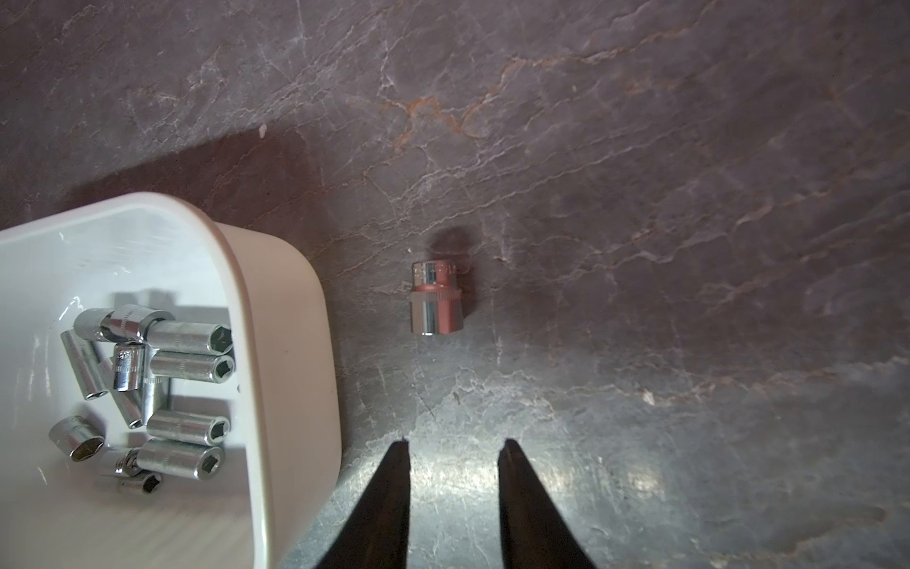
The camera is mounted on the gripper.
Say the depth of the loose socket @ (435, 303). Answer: 136 mm
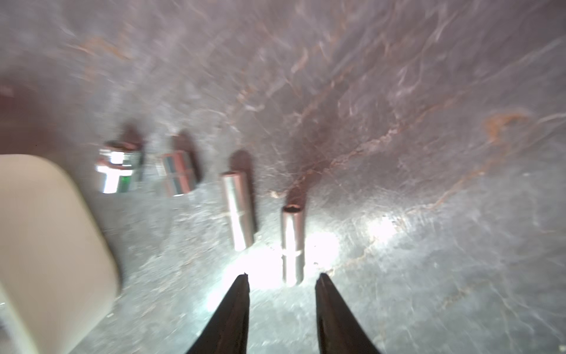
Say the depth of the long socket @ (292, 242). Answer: 126 mm
